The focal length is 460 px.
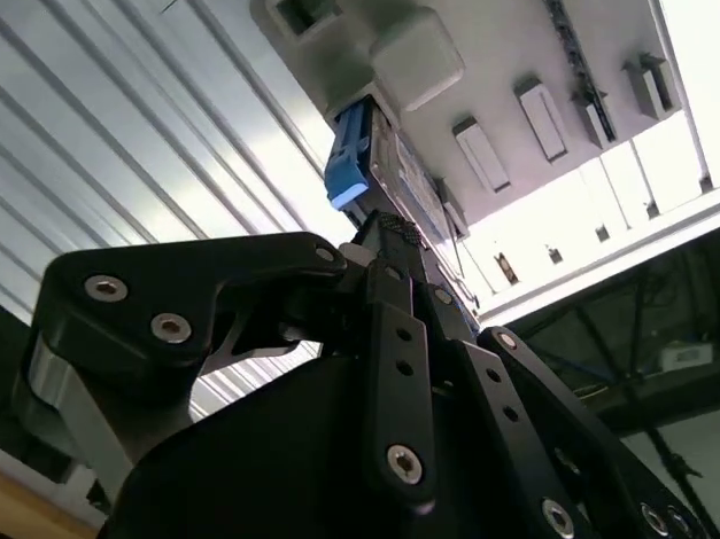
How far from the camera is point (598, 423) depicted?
0.101 metres

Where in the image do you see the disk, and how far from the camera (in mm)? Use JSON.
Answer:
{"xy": [356, 164], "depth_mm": 186}

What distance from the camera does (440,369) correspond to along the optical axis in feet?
0.341

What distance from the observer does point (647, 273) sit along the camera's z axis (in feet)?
4.385

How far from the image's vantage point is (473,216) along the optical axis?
1.163 feet

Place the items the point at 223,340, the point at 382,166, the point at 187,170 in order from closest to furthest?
the point at 223,340
the point at 382,166
the point at 187,170

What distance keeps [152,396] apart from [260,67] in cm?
29.0

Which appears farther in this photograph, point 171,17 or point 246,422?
point 171,17

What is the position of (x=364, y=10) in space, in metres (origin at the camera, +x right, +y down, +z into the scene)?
(0.003, -0.162, 0.282)

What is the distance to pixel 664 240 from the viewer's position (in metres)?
0.369

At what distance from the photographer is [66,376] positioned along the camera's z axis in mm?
70

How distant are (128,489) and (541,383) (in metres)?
0.086

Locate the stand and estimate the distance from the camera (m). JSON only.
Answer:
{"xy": [534, 61], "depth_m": 0.293}

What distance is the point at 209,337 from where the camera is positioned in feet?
0.245

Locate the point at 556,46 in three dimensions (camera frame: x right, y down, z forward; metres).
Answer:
(0.126, -0.143, 0.288)

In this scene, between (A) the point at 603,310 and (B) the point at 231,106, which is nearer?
(B) the point at 231,106

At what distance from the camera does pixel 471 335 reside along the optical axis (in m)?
0.116

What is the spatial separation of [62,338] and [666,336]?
5.727 feet
